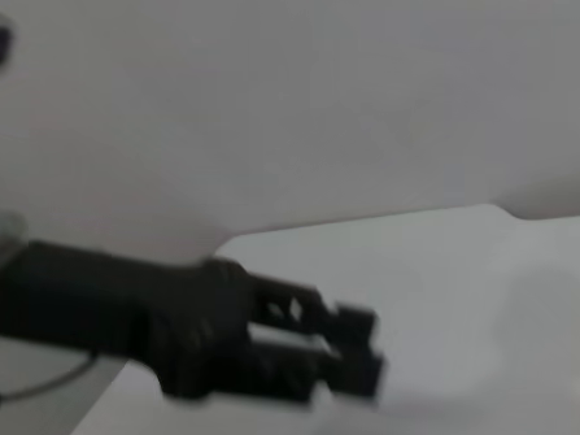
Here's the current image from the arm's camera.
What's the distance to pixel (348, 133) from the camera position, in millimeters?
628 mm

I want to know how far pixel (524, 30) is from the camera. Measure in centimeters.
47.8 cm

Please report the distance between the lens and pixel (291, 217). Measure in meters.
0.759 m

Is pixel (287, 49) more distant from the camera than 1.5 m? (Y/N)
N

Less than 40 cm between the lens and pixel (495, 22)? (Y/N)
N

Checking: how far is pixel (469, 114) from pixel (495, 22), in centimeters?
8.3 cm

